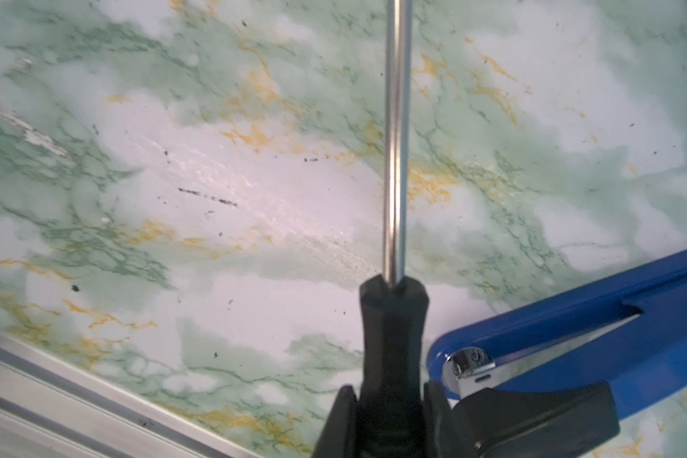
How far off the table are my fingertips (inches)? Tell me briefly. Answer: I'd estimate 3.4 inches.
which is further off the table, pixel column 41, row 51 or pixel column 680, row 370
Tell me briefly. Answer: Pixel column 680, row 370 is higher.
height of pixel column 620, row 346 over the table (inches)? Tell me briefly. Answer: It's 1.3 inches up.
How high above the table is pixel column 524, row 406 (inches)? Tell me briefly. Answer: Its height is 1.7 inches.
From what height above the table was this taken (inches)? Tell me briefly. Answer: The camera is at 6.4 inches.
